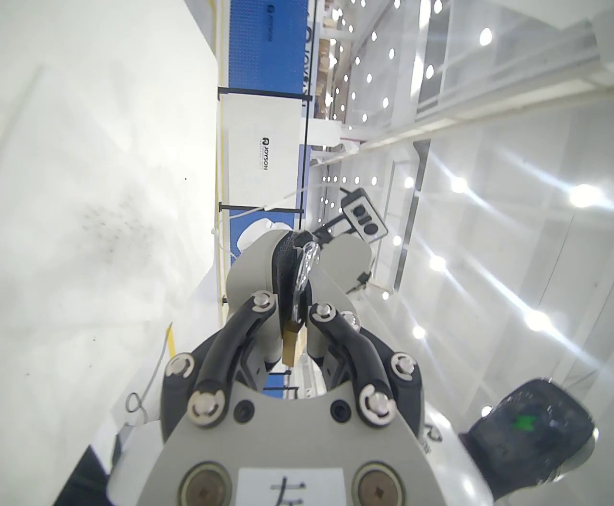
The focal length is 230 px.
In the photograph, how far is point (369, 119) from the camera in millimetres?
9316

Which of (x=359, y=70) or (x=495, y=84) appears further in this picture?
(x=359, y=70)

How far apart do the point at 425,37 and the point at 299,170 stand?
7.50 metres

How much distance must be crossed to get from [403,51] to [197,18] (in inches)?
329.60

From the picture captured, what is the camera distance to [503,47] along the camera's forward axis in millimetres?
4607

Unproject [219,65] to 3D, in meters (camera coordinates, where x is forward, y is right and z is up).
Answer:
(2.585, -0.930, 2.207)

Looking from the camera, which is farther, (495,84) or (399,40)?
(399,40)

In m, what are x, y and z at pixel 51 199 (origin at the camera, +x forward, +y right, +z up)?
(0.183, -0.213, 0.046)

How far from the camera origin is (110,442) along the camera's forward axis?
703 millimetres

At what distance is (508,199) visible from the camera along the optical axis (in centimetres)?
593.4

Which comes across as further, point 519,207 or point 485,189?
point 485,189

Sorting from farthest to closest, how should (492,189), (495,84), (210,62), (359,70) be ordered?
(359,70) → (492,189) → (495,84) → (210,62)

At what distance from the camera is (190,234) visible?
529 millimetres

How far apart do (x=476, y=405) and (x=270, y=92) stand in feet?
28.05

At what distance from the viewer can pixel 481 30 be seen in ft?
16.04

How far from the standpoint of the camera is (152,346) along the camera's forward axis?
15.37 inches

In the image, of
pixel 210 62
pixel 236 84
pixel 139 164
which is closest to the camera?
pixel 139 164

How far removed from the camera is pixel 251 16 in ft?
7.94

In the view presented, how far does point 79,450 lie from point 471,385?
8423 mm

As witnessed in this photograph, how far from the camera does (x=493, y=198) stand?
627.4 centimetres

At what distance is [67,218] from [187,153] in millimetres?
319

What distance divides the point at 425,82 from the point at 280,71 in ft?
23.34

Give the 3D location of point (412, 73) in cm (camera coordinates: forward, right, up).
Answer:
(725.8, 376.3, 596.1)
